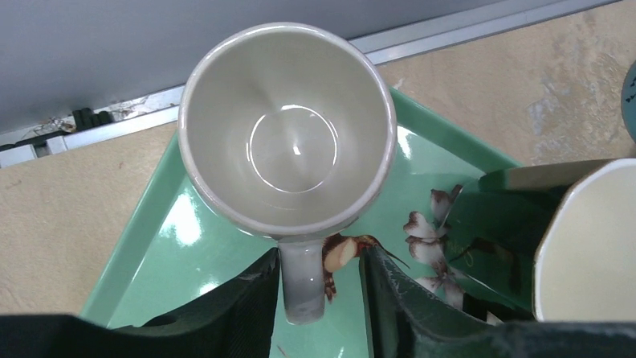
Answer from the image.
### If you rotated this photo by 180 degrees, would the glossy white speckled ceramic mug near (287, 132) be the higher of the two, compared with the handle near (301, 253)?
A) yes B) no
B

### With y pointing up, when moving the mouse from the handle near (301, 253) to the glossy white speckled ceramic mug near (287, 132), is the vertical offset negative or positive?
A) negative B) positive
B

